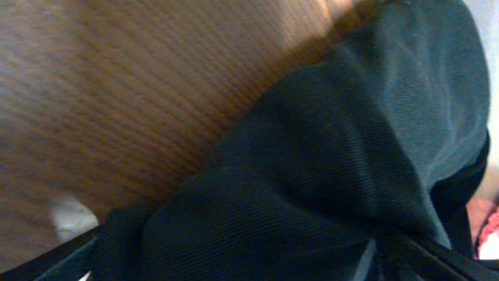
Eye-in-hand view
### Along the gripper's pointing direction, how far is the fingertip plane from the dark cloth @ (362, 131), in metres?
0.008 m

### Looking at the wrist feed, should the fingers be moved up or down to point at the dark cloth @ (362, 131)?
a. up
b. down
a

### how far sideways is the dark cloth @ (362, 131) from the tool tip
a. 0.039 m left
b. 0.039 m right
b

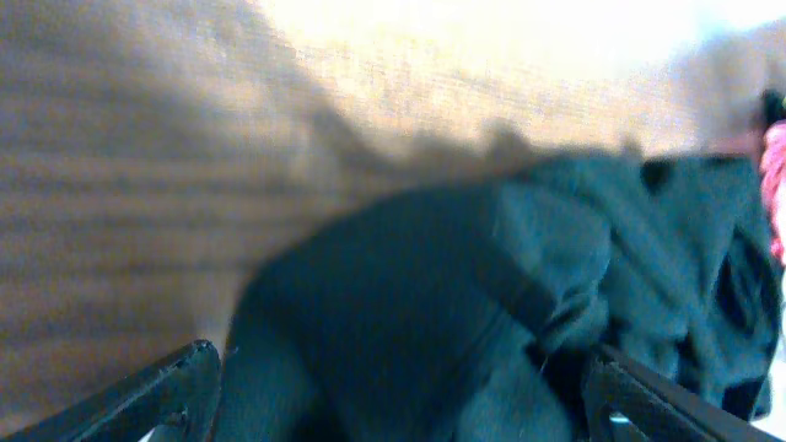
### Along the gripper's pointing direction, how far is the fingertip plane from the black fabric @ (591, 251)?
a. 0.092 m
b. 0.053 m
b

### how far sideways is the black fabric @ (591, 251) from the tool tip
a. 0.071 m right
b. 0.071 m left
a

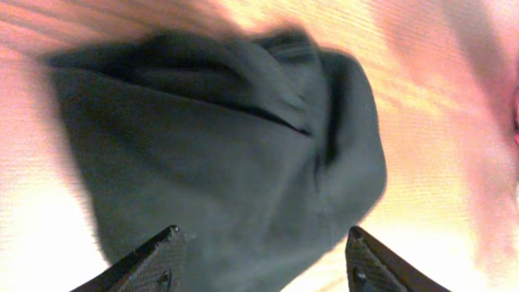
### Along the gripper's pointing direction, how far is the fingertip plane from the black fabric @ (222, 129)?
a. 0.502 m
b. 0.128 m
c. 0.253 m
b

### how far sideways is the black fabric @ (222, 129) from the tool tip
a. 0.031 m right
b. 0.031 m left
b

